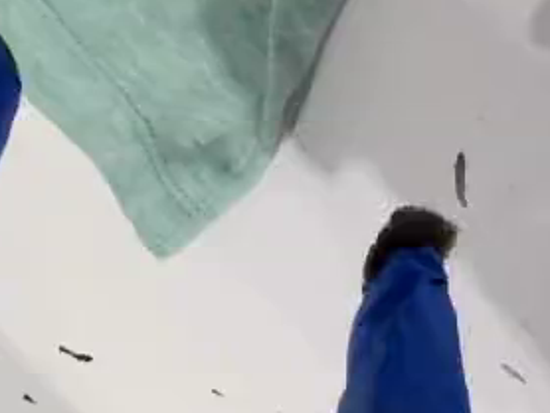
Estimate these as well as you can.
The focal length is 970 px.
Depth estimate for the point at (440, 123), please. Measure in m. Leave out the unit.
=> 0.183
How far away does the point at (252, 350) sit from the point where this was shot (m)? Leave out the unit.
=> 0.234
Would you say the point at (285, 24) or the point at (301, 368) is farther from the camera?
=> point at (301, 368)
